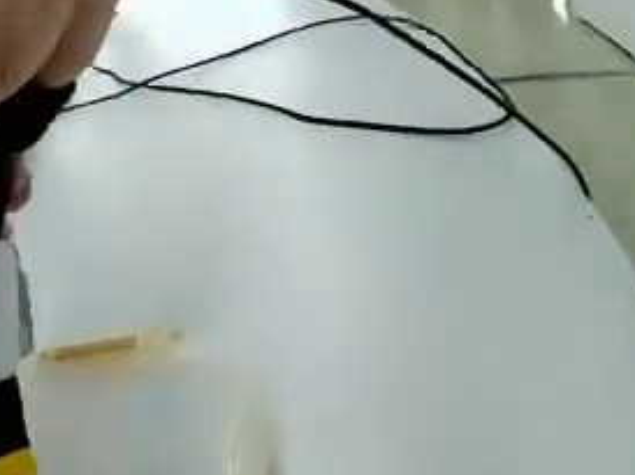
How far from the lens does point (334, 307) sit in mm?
248

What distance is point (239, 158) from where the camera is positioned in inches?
14.18

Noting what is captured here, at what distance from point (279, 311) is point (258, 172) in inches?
4.98

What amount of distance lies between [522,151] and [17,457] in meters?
0.334

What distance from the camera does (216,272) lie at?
279 millimetres

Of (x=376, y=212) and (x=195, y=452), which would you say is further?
(x=376, y=212)

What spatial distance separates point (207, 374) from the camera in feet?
0.752

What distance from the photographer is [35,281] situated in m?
0.306

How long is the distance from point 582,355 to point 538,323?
28mm

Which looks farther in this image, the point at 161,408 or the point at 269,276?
the point at 269,276

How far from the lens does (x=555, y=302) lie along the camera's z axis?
0.756 ft

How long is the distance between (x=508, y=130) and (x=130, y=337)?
0.966 ft

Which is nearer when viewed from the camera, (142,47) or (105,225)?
(105,225)

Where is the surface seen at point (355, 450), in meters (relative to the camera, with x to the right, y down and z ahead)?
(0.019, 0.087, 0.192)

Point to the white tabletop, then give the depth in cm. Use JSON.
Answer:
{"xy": [487, 374], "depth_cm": 20.9}

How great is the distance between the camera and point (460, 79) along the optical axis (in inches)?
15.73

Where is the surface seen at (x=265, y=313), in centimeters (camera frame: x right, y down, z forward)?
(-2.7, 4.0, 25.2)

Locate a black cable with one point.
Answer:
(374, 126)

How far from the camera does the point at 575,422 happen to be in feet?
0.606
